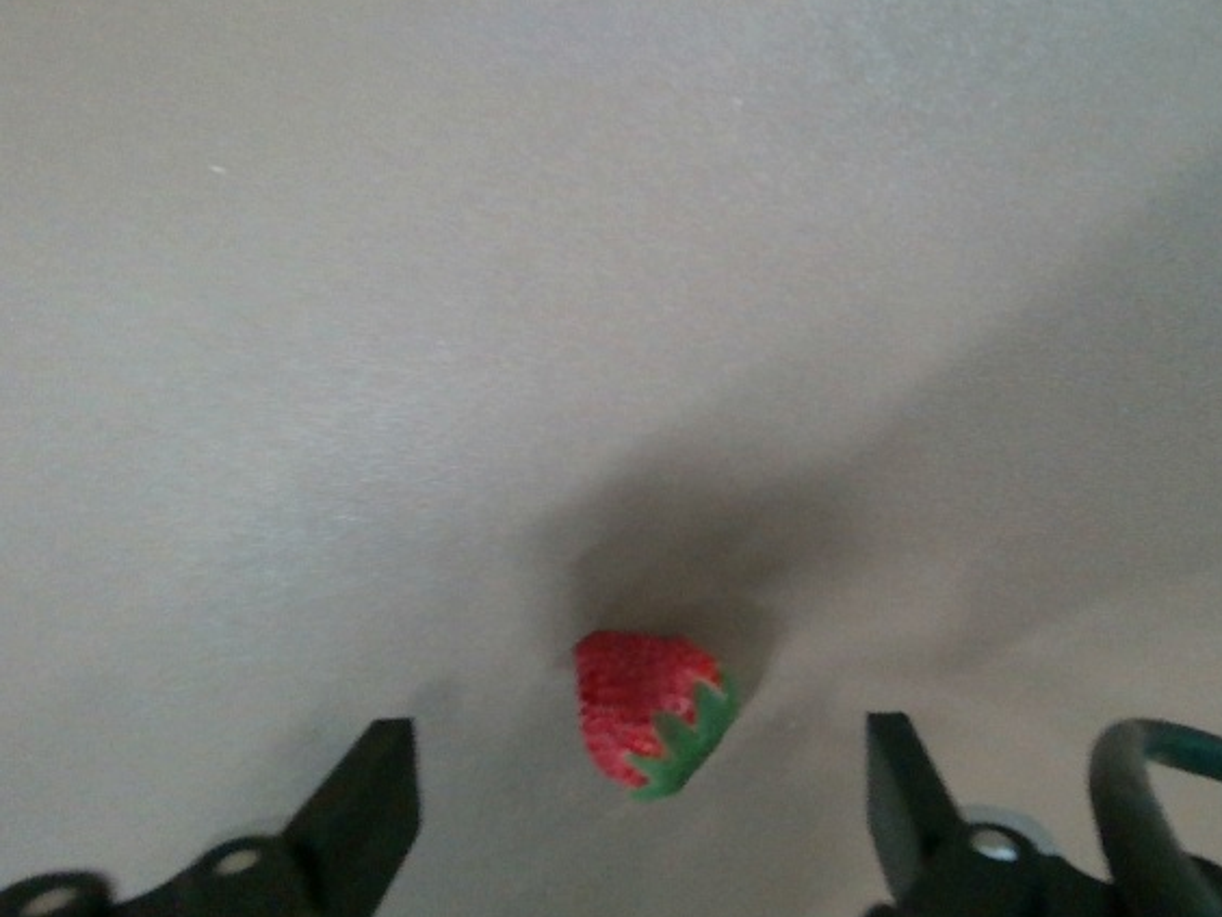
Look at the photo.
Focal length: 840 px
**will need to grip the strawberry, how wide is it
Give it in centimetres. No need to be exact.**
3 centimeters.

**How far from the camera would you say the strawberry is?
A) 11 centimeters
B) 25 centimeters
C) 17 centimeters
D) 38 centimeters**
C

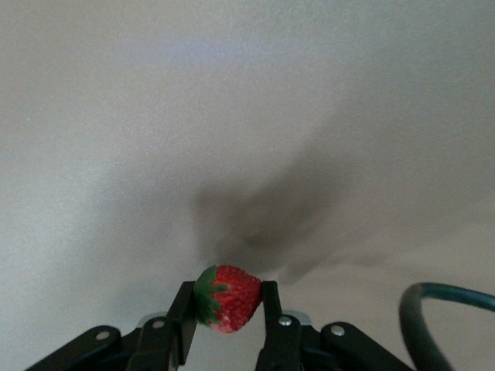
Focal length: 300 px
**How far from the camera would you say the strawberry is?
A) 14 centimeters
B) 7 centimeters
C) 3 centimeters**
A

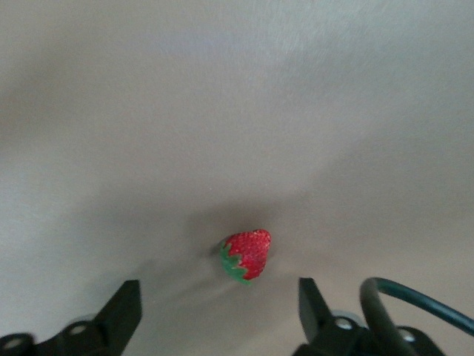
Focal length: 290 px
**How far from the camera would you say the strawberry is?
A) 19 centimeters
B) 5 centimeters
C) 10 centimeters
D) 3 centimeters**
A

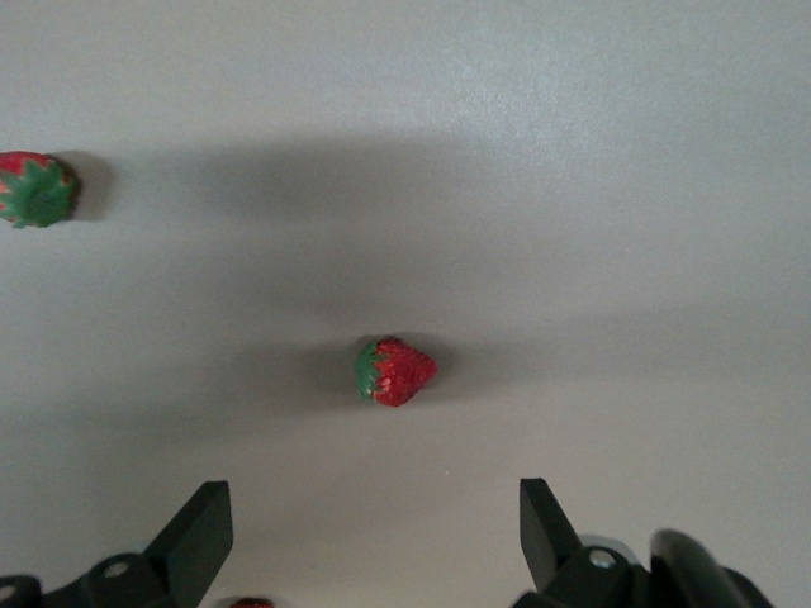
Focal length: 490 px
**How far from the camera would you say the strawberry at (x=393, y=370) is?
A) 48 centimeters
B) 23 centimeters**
B

